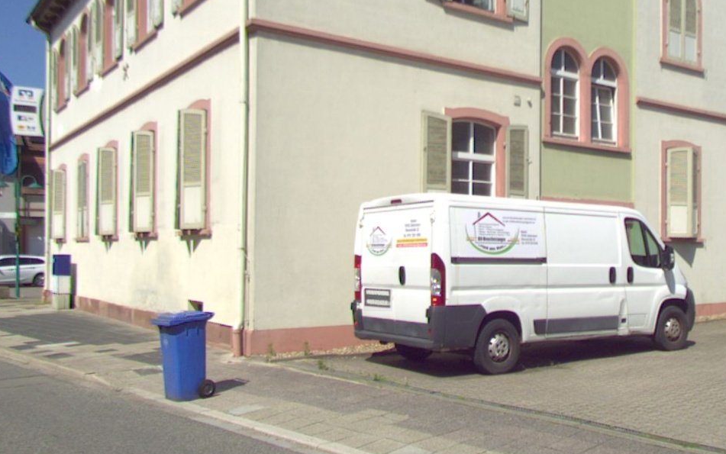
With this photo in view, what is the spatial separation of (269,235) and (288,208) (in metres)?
0.46

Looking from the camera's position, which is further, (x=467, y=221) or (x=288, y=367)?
(x=288, y=367)

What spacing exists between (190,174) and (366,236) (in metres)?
3.73

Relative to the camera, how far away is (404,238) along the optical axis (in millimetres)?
9439

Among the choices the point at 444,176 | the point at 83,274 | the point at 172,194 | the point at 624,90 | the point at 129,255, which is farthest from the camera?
the point at 83,274

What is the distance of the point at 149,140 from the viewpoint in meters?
15.0

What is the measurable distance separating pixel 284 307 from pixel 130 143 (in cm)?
603

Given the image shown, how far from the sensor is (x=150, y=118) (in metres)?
15.1

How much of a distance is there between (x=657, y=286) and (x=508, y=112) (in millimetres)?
4128

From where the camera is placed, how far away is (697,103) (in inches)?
629

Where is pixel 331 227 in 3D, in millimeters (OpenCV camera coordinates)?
(-428, 5, 11397)

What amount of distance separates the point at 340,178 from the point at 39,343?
647 centimetres

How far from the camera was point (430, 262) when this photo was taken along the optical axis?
8958mm

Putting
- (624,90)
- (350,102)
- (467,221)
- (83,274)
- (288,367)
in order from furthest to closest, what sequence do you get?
(83,274) → (624,90) → (350,102) → (288,367) → (467,221)

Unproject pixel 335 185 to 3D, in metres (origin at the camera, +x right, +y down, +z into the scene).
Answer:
(-0.38, -0.60, 11.45)

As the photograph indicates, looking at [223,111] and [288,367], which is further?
[223,111]

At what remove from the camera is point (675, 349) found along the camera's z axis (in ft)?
35.7

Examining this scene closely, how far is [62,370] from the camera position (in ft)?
35.6

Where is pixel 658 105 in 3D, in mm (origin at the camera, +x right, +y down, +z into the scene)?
(6120, -2464, 15205)

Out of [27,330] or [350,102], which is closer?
[350,102]

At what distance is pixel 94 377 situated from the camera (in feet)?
33.3

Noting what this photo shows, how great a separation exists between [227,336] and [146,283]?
4343mm

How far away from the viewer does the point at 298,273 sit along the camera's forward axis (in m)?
11.1
